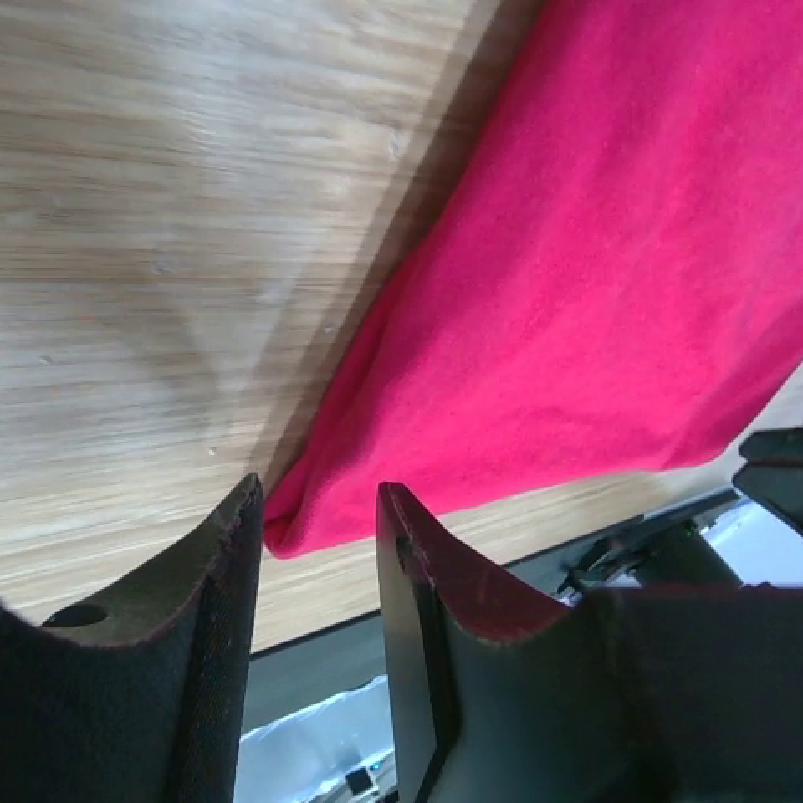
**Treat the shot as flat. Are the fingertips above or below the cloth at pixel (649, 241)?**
The fingertips appear below the cloth at pixel (649, 241) in the shot.

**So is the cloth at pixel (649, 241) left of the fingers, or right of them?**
Going by the photo, right.

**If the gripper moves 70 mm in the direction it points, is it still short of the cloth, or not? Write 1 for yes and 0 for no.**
0

